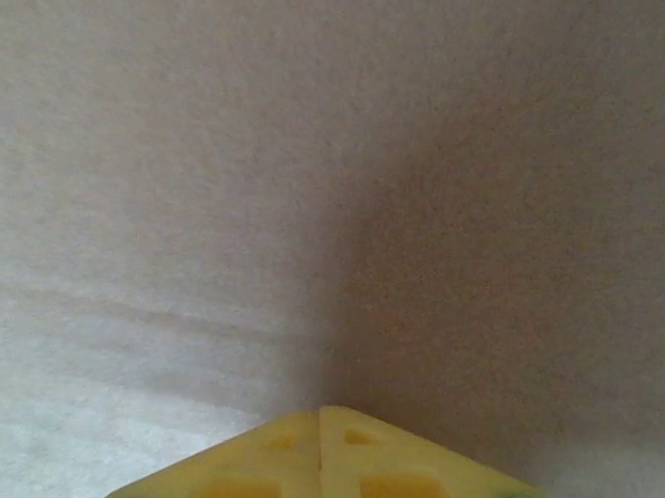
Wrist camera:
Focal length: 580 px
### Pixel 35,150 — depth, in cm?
Pixel 35,150 sits about 10.0 cm away.

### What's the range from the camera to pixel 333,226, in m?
Close to 0.093 m.

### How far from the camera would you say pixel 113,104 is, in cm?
Maybe 9.6 cm.

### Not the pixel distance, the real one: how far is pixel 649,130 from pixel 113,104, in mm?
That's roughly 84 mm.

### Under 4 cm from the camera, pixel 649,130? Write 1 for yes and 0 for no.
0

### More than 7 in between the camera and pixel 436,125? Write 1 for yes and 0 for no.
0

